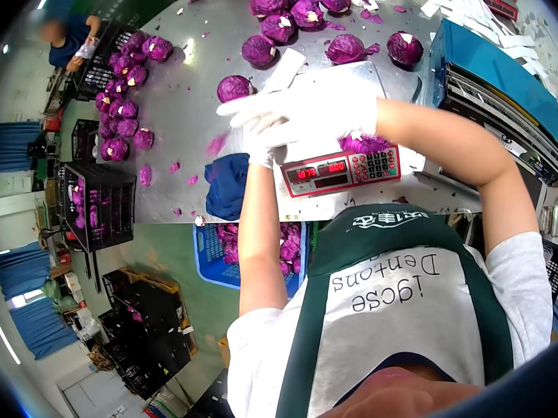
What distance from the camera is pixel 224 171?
645 millimetres

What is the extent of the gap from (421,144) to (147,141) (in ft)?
3.07

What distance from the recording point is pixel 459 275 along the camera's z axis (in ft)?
0.53

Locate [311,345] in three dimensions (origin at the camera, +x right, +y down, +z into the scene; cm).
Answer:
(3.4, 14.7, 19.4)

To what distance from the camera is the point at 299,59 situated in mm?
424

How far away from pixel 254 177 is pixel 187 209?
45.2cm

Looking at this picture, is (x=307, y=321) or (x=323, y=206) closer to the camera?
(x=307, y=321)

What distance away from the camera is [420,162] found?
18.82 inches

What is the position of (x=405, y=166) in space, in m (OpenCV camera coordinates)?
(0.336, -0.115, 0.492)

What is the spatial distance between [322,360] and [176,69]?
40.46 inches

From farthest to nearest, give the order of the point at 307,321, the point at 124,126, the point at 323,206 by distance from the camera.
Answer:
1. the point at 124,126
2. the point at 323,206
3. the point at 307,321

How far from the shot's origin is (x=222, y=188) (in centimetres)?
64.7

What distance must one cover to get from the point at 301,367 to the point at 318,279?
114 millimetres

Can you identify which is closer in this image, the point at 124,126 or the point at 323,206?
the point at 323,206

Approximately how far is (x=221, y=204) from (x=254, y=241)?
0.34 metres

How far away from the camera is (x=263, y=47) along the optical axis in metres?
0.50

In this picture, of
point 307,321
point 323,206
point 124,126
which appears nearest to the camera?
point 307,321

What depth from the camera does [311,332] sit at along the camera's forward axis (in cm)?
20.7

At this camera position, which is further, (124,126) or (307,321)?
(124,126)

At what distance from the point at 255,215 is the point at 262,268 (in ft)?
0.33

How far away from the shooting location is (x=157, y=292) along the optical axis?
1.73 meters

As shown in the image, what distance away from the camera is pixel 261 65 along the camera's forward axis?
56.3cm

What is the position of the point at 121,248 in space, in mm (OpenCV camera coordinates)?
(-1995, 491, 2147)
